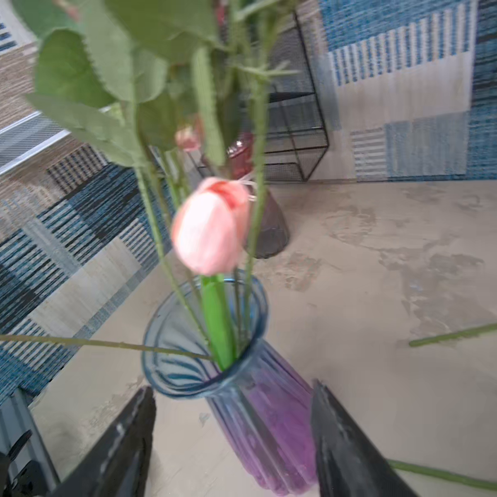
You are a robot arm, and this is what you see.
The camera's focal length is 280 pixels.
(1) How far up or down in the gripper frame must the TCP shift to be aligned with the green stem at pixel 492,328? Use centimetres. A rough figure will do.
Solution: down: 13 cm
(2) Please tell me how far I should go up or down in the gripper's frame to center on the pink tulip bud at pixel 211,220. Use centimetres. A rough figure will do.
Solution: up: 5 cm
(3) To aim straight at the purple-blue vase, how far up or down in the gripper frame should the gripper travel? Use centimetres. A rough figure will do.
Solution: down: 16 cm
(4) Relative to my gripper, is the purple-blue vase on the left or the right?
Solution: right
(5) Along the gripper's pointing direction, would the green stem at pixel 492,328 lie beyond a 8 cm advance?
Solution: yes
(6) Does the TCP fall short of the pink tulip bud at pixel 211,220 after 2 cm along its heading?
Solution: yes
